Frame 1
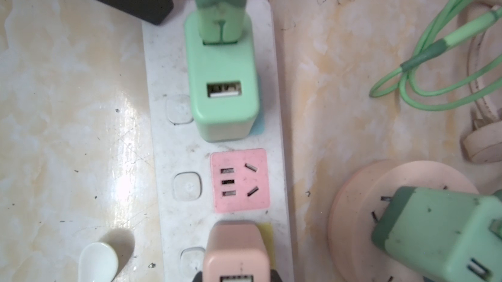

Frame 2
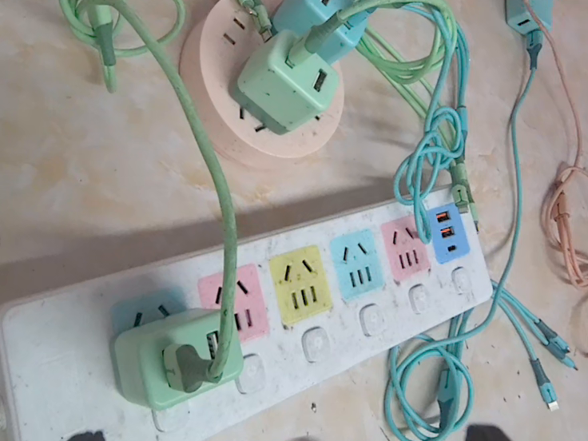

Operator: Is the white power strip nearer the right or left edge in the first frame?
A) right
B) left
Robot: B
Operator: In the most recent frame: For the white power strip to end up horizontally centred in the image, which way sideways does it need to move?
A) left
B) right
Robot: A
